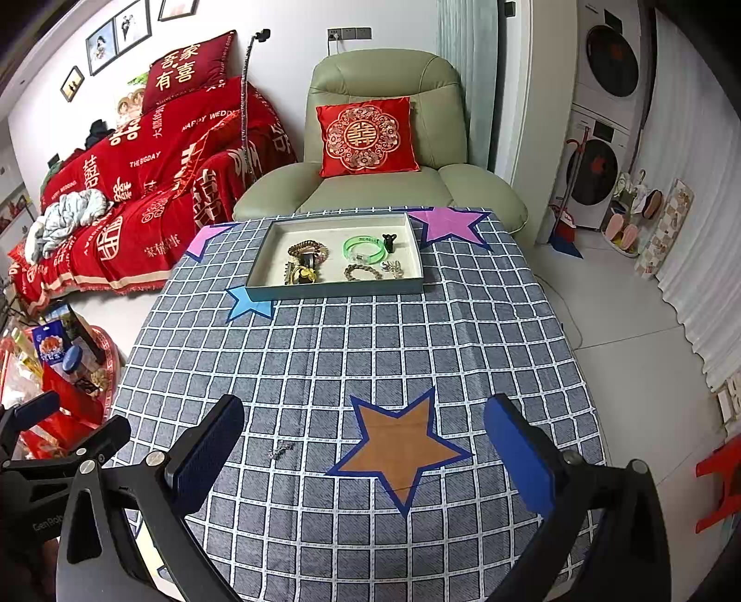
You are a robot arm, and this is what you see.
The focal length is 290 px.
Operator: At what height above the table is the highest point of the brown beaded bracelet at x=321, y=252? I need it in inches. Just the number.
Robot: 1.1
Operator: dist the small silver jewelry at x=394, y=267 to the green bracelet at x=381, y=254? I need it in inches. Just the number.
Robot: 1.5
